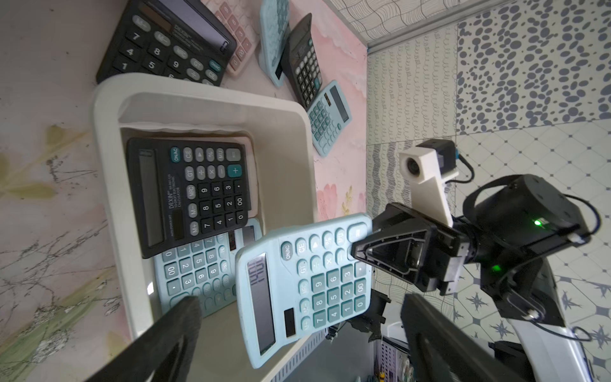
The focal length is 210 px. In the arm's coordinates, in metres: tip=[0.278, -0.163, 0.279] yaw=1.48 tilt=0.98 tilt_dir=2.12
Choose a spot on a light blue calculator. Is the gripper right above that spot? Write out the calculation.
Light blue calculator: pixel (302, 284)
Where the gripper would land: (152, 244)
Gap right in the picture ~ 0.088 m
Gap up in the picture ~ -0.033 m
Picture right, in the arm's axes = (cos(yaw), sin(yaw)) = (cos(1.48), sin(1.48)) = (0.091, 0.996)
Picture up, in the arm's axes = (-sin(yaw), cos(yaw)) = (-0.996, 0.091)
Move = gap right * picture right + gap up * picture up = 0.088 * (0.091, 0.996) + (-0.033) * (-0.996, 0.091) = (0.041, 0.085) m
New position = tip + move = (0.278, -0.163) + (0.041, 0.085) = (0.319, -0.078) m
Length of the move = sqrt(0.041**2 + 0.085**2) = 0.094 m
Lined up (within 0.02 m)? 0.094 >= 0.02, so no
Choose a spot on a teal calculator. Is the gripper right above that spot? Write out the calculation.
Teal calculator: pixel (278, 21)
Where the gripper would land: (152, 244)
Gap right in the picture ~ 0.167 m
Gap up in the picture ~ 0.323 m
Picture right, in the arm's axes = (cos(yaw), sin(yaw)) = (cos(1.48), sin(1.48)) = (0.091, 0.996)
Picture up, in the arm's axes = (-sin(yaw), cos(yaw)) = (-0.996, 0.091)
Move = gap right * picture right + gap up * picture up = 0.167 * (0.091, 0.996) + 0.323 * (-0.996, 0.091) = (-0.307, 0.196) m
New position = tip + move = (0.278, -0.163) + (-0.307, 0.196) = (-0.029, 0.033) m
Length of the move = sqrt((-0.307)**2 + 0.196**2) = 0.364 m
Lined up (within 0.02 m)? 0.364 >= 0.02, so no
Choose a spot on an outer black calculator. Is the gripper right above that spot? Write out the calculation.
Outer black calculator: pixel (300, 62)
Where the gripper would land: (152, 244)
Gap right in the picture ~ 0.250 m
Gap up in the picture ~ 0.303 m
Picture right, in the arm's axes = (cos(yaw), sin(yaw)) = (cos(1.48), sin(1.48)) = (0.091, 0.996)
Picture up, in the arm's axes = (-sin(yaw), cos(yaw)) = (-0.996, 0.091)
Move = gap right * picture right + gap up * picture up = 0.250 * (0.091, 0.996) + 0.303 * (-0.996, 0.091) = (-0.279, 0.277) m
New position = tip + move = (0.278, -0.163) + (-0.279, 0.277) = (-0.001, 0.114) m
Length of the move = sqrt((-0.279)**2 + 0.277**2) = 0.393 m
Lined up (within 0.02 m)? 0.393 >= 0.02, so no
